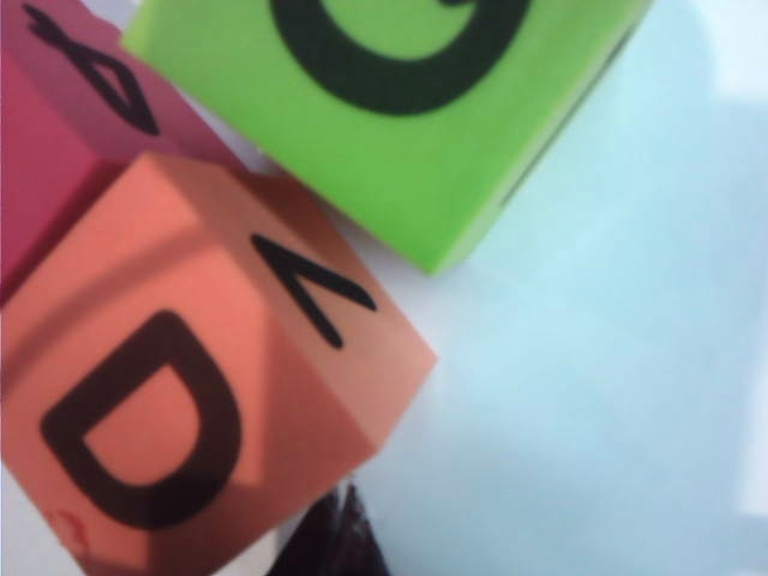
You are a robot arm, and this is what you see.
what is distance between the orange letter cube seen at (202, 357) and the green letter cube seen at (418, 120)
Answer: distance from the orange letter cube seen at (202, 357) to the green letter cube seen at (418, 120) is roughly 41 millimetres
